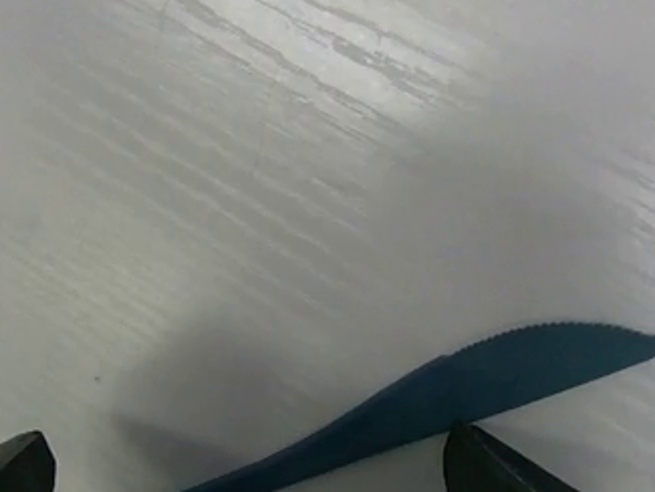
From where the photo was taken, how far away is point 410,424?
5.90 inches

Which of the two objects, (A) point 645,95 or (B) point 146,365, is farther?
(B) point 146,365

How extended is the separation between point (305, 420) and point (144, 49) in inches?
3.03

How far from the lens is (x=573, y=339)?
143 mm

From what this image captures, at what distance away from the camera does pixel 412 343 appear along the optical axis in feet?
0.49

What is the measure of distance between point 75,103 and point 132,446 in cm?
7.0

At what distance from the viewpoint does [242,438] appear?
0.16 metres

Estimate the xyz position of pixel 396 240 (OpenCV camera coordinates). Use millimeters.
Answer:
(12, -1, 147)

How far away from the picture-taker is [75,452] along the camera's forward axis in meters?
0.17

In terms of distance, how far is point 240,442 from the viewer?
0.516 ft

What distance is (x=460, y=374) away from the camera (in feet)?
0.48

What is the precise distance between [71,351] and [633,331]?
0.11m

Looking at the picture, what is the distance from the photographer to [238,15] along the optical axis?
14.8cm

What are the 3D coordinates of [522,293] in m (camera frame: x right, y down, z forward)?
(0.035, 0.009, 0.144)

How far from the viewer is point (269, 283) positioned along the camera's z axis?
0.500ft

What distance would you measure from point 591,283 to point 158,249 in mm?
81

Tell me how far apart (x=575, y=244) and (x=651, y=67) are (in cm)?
3.1

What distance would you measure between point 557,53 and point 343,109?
37 millimetres

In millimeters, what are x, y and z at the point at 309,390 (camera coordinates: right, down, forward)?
(-4, 28, 153)
